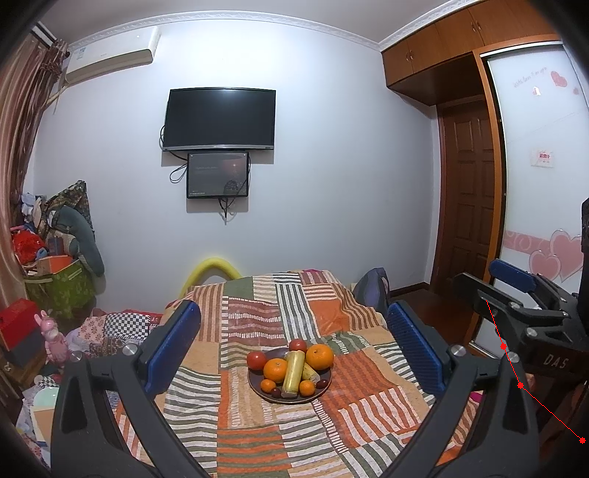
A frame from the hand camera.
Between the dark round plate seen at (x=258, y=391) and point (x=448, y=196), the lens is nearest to the dark round plate seen at (x=258, y=391).
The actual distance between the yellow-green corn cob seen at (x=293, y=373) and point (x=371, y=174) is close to 1.67m.
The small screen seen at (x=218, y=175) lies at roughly 1.30m from the camera.
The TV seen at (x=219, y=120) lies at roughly 1.24m from the camera.
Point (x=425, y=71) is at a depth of 1.19m.
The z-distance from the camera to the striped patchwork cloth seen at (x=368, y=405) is 0.33m.
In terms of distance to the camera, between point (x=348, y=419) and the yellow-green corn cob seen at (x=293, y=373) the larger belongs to the yellow-green corn cob seen at (x=293, y=373).
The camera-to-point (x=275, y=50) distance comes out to 1.29m.
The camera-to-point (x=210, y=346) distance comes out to 0.55m.
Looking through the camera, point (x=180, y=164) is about 1.28m away.
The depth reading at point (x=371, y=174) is 1.74m.
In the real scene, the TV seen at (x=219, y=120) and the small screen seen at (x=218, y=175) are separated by 0.37m, point to point.
